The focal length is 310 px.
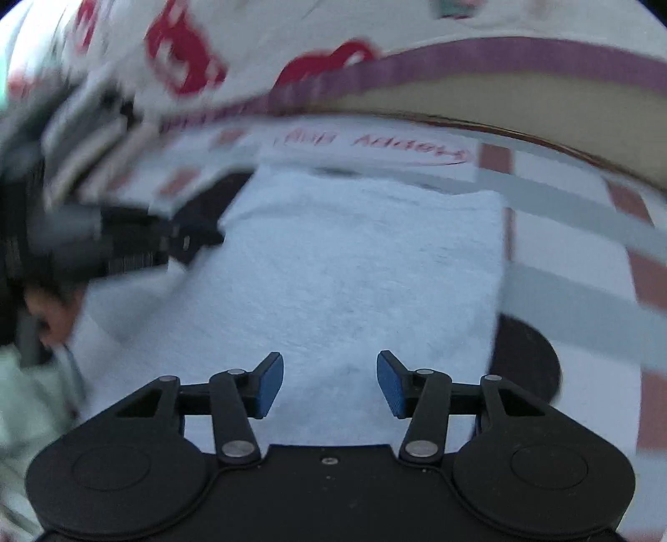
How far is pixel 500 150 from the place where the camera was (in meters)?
0.330

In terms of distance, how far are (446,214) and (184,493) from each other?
0.902ft

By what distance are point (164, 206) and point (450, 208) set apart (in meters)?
0.385

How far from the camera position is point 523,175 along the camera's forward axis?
11.57 inches

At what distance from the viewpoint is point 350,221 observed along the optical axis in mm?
281

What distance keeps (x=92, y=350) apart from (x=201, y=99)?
20.72 inches

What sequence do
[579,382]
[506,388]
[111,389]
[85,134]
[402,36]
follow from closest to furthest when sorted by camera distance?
1. [506,388]
2. [579,382]
3. [111,389]
4. [402,36]
5. [85,134]

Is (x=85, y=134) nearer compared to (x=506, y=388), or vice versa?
(x=506, y=388)

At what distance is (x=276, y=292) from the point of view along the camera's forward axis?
25.1 cm

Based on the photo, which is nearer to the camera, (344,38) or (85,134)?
(344,38)

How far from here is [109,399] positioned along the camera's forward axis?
0.225 meters

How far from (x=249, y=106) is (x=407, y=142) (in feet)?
1.054

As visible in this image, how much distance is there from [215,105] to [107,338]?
19.41 inches

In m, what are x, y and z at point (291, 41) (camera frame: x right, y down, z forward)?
(-0.059, -0.380, 0.363)

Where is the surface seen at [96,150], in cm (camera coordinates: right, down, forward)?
(-45.5, -26.7, 43.1)

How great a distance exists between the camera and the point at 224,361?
224 millimetres

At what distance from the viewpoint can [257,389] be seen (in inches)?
3.62

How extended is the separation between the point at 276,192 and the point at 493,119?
32.0cm

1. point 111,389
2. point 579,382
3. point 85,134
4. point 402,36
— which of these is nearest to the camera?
point 579,382

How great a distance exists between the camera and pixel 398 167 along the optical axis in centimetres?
33.6

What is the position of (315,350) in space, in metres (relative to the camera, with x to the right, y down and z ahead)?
(-0.010, 0.045, 0.215)

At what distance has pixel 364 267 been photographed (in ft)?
0.818

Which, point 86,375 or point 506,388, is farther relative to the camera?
point 86,375
